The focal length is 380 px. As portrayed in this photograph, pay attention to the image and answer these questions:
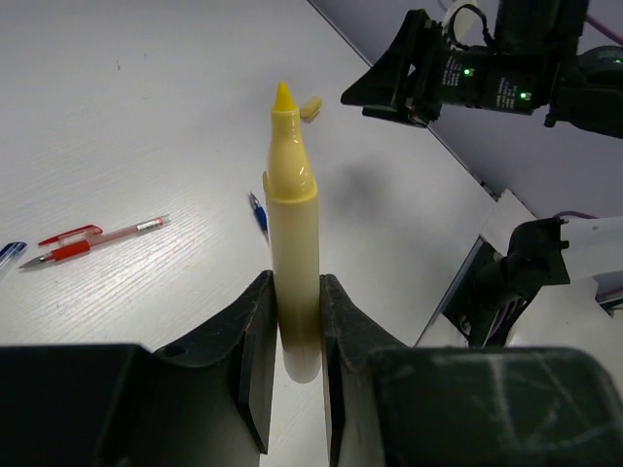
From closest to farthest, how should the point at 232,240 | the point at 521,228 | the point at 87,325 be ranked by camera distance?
the point at 87,325 → the point at 232,240 → the point at 521,228

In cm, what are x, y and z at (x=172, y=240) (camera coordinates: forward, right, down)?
(39.4, -14.7, 0.2)

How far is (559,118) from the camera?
0.351 meters

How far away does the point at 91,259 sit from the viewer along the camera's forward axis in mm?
349

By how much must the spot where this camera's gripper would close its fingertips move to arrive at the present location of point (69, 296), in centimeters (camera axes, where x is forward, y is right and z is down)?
(17.7, -20.6, 3.3)

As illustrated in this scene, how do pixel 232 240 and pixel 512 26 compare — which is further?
pixel 232 240

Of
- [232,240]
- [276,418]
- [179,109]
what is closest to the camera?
[276,418]

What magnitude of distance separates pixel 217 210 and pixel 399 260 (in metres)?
0.263

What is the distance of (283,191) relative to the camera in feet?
0.333

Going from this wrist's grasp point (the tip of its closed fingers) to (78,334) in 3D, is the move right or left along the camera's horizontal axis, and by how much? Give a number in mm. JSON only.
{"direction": "left", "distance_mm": 193}

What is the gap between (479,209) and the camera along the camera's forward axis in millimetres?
707

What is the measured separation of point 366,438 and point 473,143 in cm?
83.5

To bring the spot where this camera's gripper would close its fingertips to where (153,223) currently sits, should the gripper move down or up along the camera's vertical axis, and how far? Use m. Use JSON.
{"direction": "up", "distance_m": 0.032}

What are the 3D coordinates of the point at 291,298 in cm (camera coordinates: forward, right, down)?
(12.1, -0.7, 1.9)

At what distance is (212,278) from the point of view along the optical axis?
397mm

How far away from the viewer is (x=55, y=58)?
42.6 centimetres

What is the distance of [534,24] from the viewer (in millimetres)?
322

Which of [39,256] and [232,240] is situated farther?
[232,240]

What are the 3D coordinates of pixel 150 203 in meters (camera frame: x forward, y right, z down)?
(0.401, -0.173, -0.037)

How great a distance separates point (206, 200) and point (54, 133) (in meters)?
0.165

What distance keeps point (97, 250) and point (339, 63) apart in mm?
547

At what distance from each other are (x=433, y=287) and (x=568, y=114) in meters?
0.283

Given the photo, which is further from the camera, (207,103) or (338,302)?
(207,103)

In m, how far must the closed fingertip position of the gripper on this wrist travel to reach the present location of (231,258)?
0.282

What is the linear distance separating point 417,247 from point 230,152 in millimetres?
303

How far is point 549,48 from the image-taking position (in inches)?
13.00

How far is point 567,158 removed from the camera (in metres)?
0.688
